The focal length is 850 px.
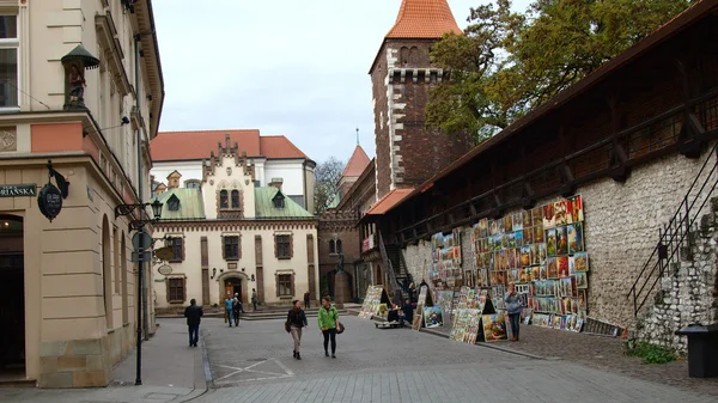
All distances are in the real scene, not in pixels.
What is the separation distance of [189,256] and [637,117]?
4959cm

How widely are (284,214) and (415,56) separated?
1858cm

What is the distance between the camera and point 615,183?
68.9 ft

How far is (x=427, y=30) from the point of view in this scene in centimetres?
5678

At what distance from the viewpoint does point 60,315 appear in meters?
14.1

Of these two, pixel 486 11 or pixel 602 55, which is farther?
pixel 486 11

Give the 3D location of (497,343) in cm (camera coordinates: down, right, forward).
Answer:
(356, 345, 2127)

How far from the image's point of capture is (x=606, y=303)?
70.3ft

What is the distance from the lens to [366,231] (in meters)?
60.8

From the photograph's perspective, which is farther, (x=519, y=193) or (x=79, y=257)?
(x=519, y=193)

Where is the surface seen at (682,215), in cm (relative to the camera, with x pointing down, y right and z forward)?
(30, 668, 1758)

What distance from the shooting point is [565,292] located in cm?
2388

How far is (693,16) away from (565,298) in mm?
10912

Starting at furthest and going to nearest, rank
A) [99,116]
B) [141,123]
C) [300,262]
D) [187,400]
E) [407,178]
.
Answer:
1. [300,262]
2. [407,178]
3. [141,123]
4. [99,116]
5. [187,400]

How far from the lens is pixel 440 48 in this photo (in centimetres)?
4266

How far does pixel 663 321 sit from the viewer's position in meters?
15.8

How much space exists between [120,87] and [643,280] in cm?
1336

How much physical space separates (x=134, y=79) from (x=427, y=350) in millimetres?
13181

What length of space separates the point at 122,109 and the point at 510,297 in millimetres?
11218

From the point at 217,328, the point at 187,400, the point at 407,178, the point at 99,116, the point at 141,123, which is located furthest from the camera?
the point at 407,178

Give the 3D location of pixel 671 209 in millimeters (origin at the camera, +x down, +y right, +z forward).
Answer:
(178, 6646, 18078)

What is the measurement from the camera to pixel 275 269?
6656 centimetres

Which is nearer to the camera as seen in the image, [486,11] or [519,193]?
[519,193]
